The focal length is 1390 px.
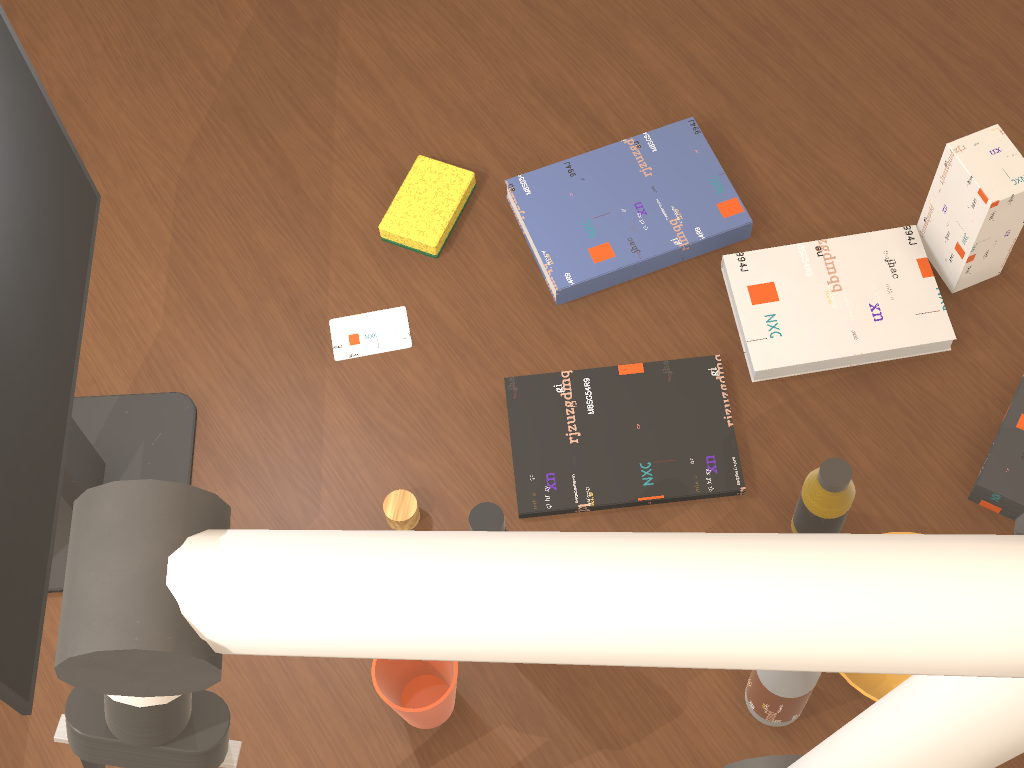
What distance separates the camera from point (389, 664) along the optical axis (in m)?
1.279

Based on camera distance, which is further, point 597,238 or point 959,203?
point 597,238

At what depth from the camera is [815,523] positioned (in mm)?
1333

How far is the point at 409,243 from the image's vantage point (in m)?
1.564

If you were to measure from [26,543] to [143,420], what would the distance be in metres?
0.294

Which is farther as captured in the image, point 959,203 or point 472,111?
point 472,111

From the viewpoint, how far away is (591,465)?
56.18 inches

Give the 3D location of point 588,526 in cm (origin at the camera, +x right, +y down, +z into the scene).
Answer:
(7.8, 14.4, 140.8)

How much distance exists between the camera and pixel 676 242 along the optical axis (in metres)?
1.528

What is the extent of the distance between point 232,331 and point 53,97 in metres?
0.426

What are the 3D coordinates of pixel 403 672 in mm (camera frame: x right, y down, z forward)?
(-103, 273, 1314)

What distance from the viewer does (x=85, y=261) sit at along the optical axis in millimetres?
1395

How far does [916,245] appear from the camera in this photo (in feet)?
4.983

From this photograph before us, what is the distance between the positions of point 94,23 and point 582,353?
2.579 ft

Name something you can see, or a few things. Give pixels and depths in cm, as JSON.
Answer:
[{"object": "book", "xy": [622, 437], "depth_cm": 144.0}, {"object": "bottle", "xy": [825, 499], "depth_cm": 129.6}]

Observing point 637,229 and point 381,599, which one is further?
point 637,229

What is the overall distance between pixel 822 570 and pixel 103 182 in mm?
1200

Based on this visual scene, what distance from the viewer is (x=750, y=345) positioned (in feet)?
4.822
